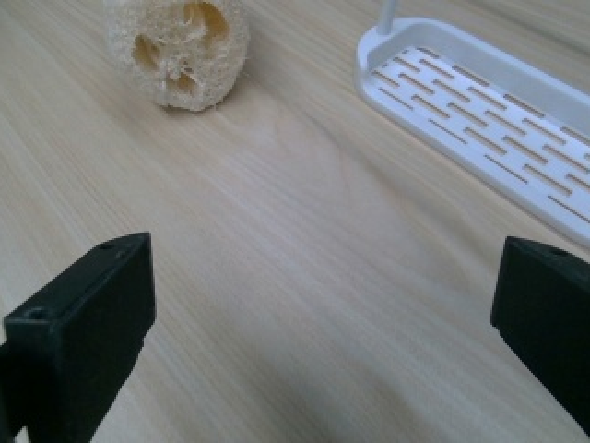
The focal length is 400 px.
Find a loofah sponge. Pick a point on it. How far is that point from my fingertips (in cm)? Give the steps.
Where the fingertips would meet: pixel (315, 244), depth ≈ 11.2 cm
Loofah sponge: pixel (176, 39), depth ≈ 17.6 cm
Ahead = object depth − fingertip depth = 17.6 − 11.2 = 6.4 cm
Right of the fingertips ≈ -5.6 cm
Down from the fingertips ≈ -8.7 cm
Straight-line distance = √(ahead² + right² + down²) = √(6.4² + (-5.6)² + (-8.7)²) = 12.2 cm
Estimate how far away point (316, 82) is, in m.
0.22
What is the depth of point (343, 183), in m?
0.18
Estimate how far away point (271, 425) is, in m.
0.13
